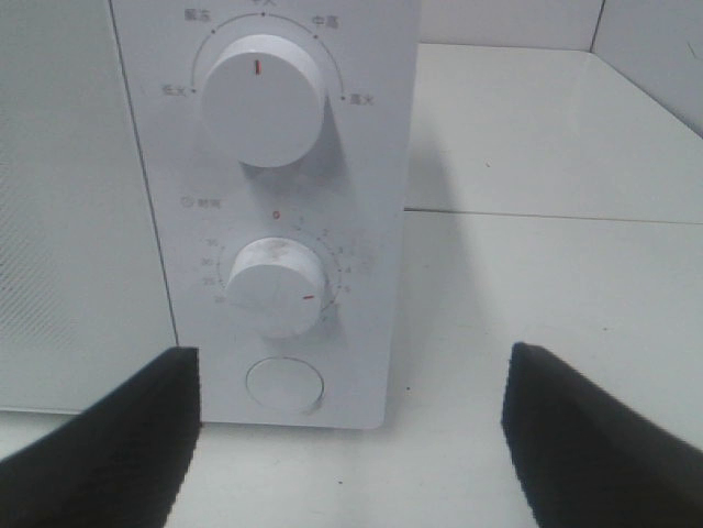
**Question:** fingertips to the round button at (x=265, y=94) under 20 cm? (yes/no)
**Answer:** yes

